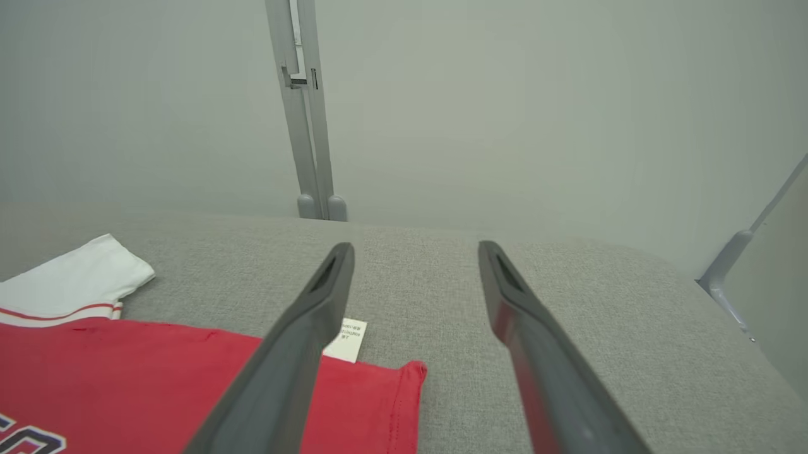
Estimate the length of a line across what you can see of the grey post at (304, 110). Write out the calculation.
Real size ≈ 8.3 cm
Edge pixels: (284, 113), (325, 107)
Size in the image = √((325 - 284)² + (113 - 107)²) = 41 px
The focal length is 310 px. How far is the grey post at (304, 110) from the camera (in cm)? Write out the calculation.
Depth = focal length × real size / size in the image = 310 × 8.3 / 41 = 62.8 cm
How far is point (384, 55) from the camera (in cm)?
53.6
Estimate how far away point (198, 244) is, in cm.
34.8
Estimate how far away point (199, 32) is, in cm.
53.6
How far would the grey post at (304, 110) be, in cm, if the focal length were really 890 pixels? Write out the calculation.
Depth = focal length × real size / size in the image = 890 × 8.3 / 41 = 180.2 cm
